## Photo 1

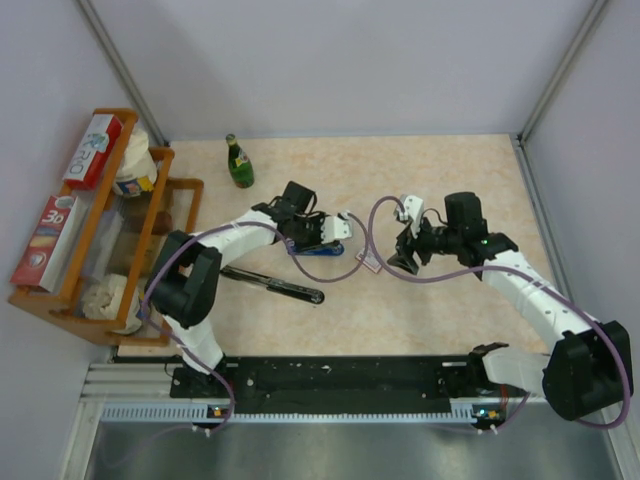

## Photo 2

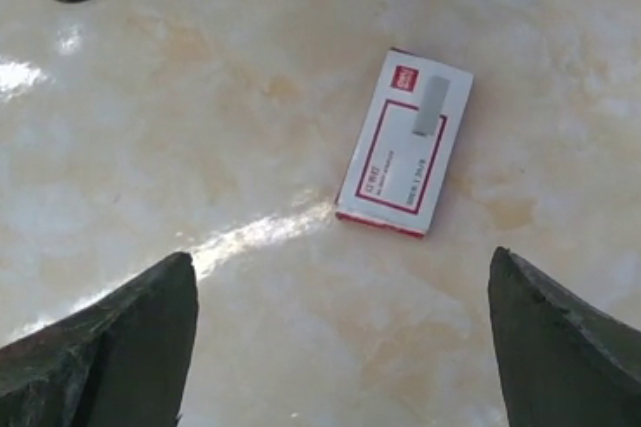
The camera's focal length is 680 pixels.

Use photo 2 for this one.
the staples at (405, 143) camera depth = 27.9 cm
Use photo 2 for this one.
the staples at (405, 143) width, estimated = 3.7 cm
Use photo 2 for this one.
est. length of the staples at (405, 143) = 7.2 cm
